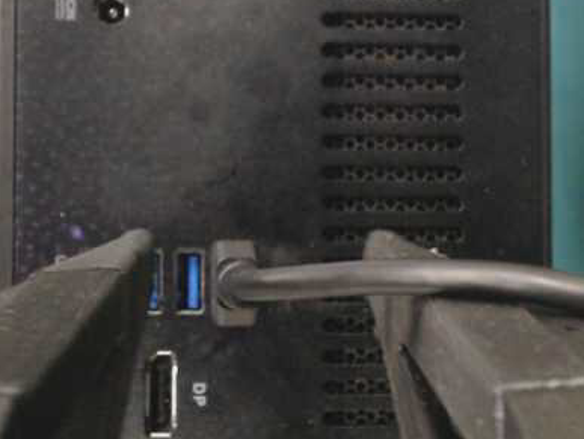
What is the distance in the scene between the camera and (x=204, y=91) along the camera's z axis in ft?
0.658

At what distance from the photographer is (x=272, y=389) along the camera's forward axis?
20.0 cm

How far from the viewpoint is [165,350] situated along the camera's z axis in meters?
0.198

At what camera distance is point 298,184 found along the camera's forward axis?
0.663 feet

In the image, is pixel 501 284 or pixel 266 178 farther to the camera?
pixel 266 178

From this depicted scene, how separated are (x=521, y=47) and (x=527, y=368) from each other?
0.129m

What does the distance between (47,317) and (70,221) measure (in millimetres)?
92

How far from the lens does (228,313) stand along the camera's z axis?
0.199 metres

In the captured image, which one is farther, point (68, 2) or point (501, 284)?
point (68, 2)

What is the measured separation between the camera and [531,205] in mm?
207

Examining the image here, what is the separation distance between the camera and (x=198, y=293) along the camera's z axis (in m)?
0.199

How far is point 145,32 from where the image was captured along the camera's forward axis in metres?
0.200

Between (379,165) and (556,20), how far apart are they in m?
0.233

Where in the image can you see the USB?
[233,284]

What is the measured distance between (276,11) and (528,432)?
13.8 centimetres

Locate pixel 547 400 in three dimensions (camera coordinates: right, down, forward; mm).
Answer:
(22, 16, 85)

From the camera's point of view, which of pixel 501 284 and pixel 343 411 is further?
pixel 343 411

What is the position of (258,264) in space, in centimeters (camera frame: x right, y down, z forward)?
(-0.7, 0.9, 20.0)
